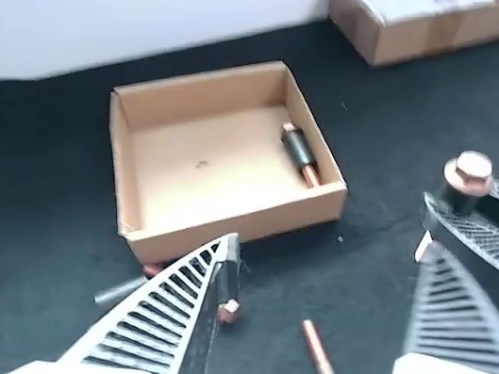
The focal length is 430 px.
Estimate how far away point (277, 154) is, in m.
0.368
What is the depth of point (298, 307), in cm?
28.1
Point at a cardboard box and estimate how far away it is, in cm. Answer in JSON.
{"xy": [206, 170], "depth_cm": 35.7}
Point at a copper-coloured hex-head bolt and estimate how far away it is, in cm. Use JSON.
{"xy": [468, 172], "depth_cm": 17.3}
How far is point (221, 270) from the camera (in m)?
0.116
